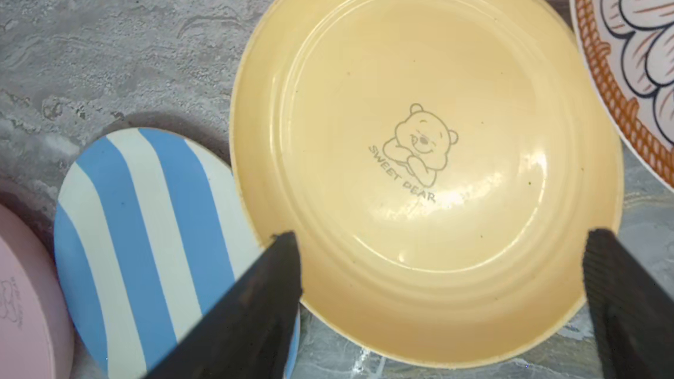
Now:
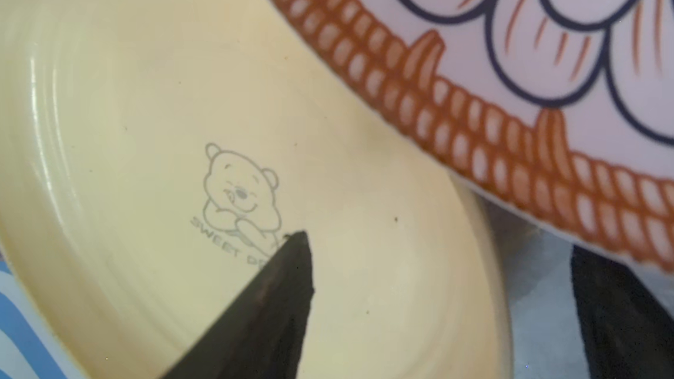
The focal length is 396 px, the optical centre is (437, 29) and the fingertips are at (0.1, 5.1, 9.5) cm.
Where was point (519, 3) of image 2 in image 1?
[666, 97]
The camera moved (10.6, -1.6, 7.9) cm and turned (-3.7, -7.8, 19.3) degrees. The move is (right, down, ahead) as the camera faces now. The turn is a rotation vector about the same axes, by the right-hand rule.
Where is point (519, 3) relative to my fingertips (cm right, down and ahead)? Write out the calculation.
Same point in image 1: (666, 97)
Lens distortion: small
Corrected for the turn = (666, 97) rotated by (3.7, 7.8, -19.3) degrees = (750, -20)
Parallax in x = 750 - 519 = 231 px
Pixels from centre = 750 - 437 = 313 px
Depth = (focal length · move right - pixels from centre · move ahead) / parallax = (396 · 10.6 - 313 · 7.9) / 231 = (4197.6 - 2472.7) / 231 = 1724.9 / 231 = 7.5 cm
Right of the camera = (x - centre x) · depth / focal length = (519 - 437) · 7.5 / 396 = 1.6 cm
Down from the camera = (y - centre y) · depth / focal length = (3 - 29) · 7.5 / 396 = -0.5 cm
Offset = (right, down, depth) - fingertips = (1.6, -0.5, 7.5) - (0.1, 5.1, 9.5) = (1.5, -5.6, -2.0) cm
Between the fingers? no
